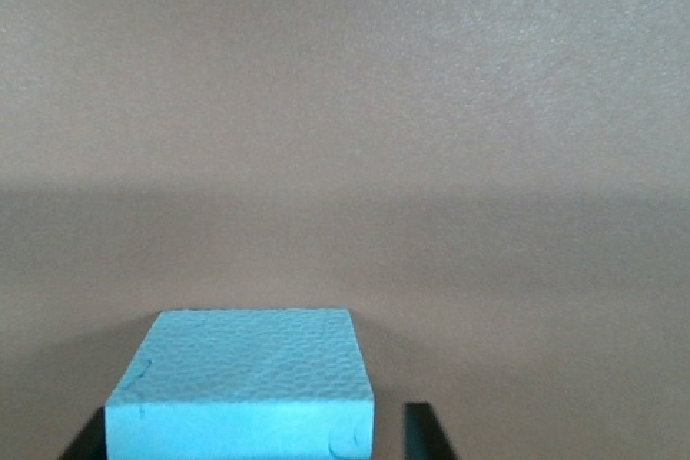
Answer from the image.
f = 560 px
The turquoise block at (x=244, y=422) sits 5.1 cm from the gripper's fingertips.
